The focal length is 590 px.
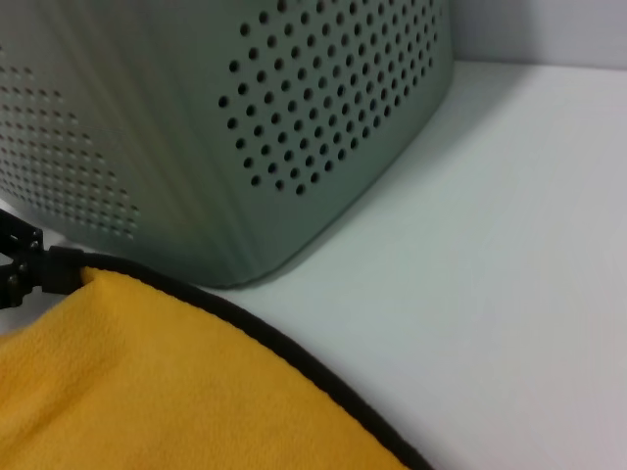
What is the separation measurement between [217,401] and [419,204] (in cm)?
15.7

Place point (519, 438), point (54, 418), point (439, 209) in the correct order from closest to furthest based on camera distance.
point (519, 438)
point (54, 418)
point (439, 209)

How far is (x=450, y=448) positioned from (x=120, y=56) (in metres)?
0.187

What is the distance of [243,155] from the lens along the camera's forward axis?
0.268m

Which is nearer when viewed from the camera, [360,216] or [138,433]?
[138,433]

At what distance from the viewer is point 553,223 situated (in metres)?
0.289

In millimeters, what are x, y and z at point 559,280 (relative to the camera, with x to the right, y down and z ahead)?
(105, 19, 263)

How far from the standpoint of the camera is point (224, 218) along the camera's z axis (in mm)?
280

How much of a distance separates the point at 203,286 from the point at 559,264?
0.180m

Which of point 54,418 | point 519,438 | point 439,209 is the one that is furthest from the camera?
point 439,209

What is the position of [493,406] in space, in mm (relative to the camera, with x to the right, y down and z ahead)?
(66, 65, 228)

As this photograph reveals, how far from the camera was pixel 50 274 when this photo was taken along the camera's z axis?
0.304 metres

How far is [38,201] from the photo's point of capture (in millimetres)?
346

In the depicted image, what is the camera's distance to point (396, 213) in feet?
1.078

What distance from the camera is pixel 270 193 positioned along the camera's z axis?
29.1cm

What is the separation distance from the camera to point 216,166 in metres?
0.261

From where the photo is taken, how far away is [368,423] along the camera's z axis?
8.88 inches

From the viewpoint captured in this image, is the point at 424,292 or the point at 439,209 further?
the point at 439,209

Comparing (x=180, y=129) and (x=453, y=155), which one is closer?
(x=180, y=129)

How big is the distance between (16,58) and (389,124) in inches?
7.73

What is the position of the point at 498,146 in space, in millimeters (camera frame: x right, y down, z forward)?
(104, -53, 348)
